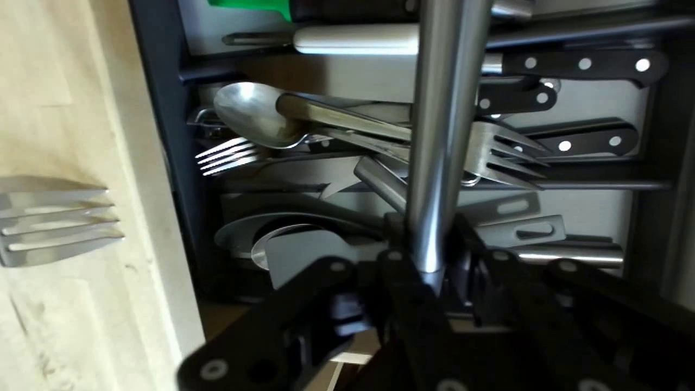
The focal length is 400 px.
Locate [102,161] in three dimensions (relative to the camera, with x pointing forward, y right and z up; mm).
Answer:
(208, -129, 19)

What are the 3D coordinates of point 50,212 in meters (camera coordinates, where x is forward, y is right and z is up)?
(0.212, -0.159, -0.008)

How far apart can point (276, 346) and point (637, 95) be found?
1.050 ft

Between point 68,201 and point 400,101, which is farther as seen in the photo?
point 400,101

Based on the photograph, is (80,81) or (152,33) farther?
(152,33)

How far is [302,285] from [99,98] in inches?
6.13

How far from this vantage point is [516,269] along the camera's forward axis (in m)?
0.12

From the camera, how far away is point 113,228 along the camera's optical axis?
0.22 m

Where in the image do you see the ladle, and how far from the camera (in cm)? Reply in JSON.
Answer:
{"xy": [445, 136], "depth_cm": 12.8}

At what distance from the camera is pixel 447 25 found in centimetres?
11.1

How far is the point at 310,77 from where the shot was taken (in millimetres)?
330

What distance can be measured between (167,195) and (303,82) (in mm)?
155

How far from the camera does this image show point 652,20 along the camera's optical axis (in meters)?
0.26

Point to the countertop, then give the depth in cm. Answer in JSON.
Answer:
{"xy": [59, 131], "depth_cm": 20.9}

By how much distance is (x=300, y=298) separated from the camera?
10.4cm

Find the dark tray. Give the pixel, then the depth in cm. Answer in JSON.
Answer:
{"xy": [166, 82], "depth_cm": 35.1}

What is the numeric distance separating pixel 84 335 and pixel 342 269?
0.21 m

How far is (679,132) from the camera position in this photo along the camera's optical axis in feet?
0.88

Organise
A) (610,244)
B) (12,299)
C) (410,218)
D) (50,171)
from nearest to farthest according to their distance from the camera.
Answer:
1. (410,218)
2. (50,171)
3. (12,299)
4. (610,244)

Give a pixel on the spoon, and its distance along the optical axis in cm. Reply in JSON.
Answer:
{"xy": [252, 113], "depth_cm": 33.7}

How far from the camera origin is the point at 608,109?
29.8cm
